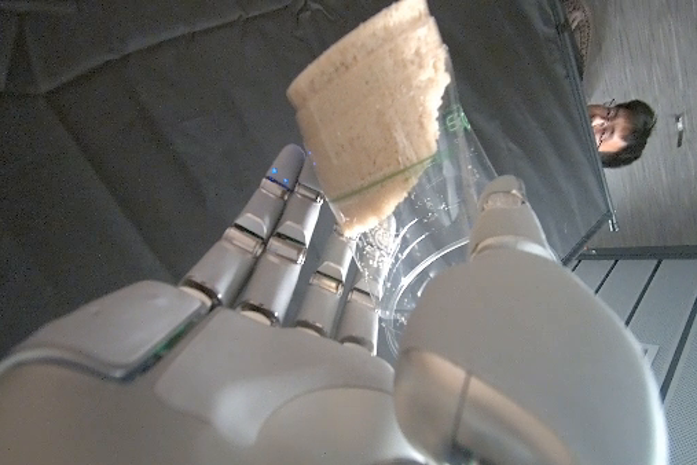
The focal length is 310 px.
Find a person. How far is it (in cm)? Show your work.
Pixel: (613, 131)
Endpoints: (620, 103), (629, 164)
Size in pixels = √((629 − 620)² + (164 − 103)²) = 62 px
Physical size ≈ 21.7 cm
Depth = focal length × physical size ÷ size in pixels = 310 × 21.7 ÷ 62 = 108.5 cm
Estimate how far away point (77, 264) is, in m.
0.386
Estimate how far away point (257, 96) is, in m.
0.485
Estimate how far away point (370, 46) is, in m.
0.093
